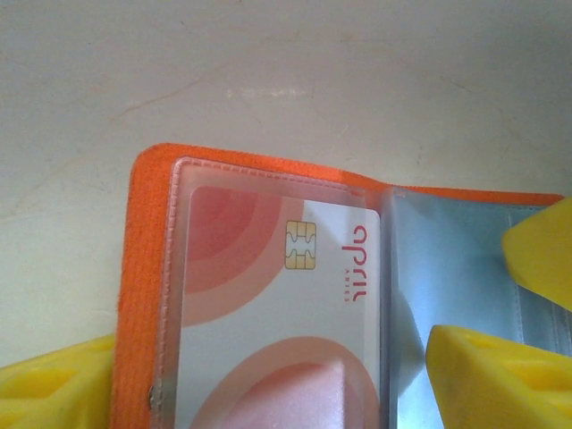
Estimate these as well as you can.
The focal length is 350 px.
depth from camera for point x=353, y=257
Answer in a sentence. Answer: Along the camera's viewing axis, point x=353, y=257 is 9.0 centimeters out.
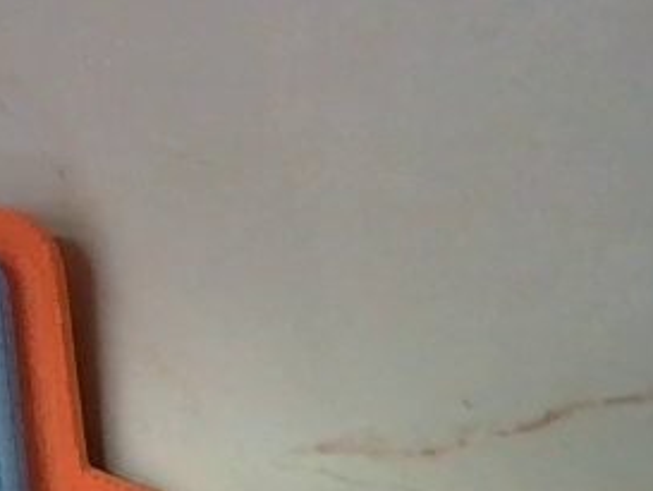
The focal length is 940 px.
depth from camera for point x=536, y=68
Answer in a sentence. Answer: Along the camera's viewing axis, point x=536, y=68 is 7.4 centimeters out.
